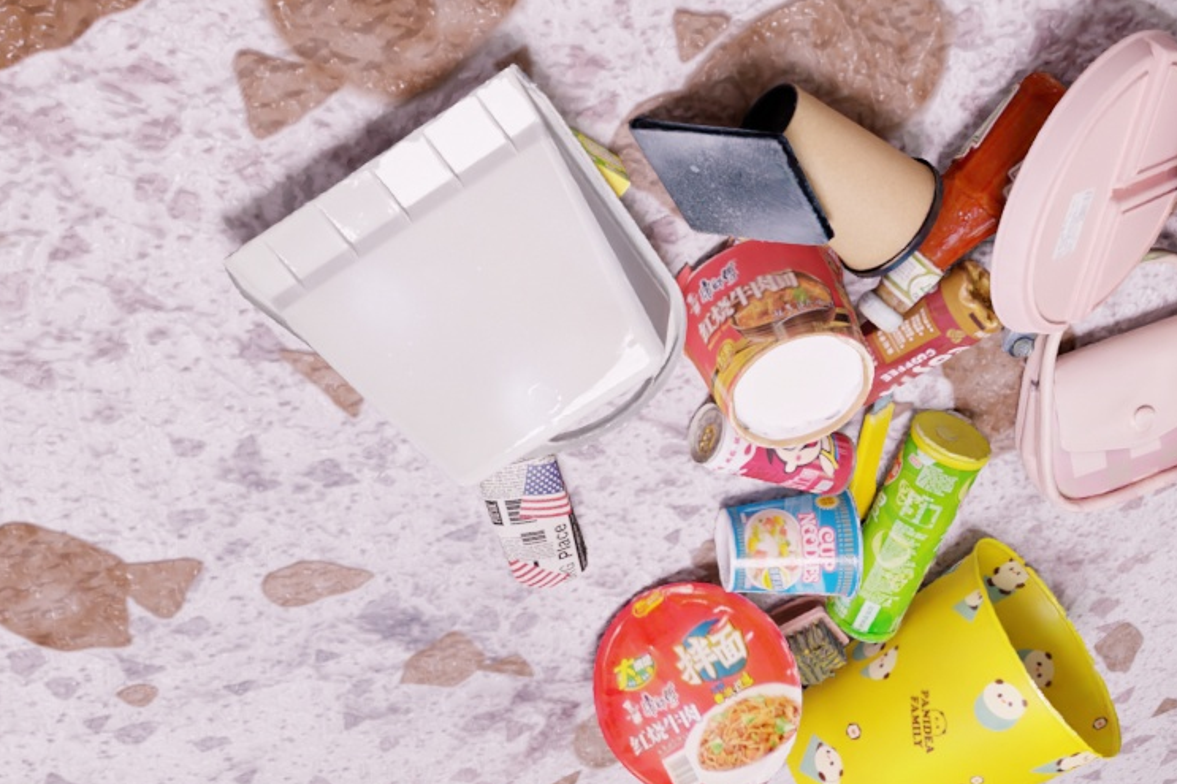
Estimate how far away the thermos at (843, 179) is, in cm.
97.2
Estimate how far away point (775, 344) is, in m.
0.987
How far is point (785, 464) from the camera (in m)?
1.131
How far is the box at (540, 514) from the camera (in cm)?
113.9
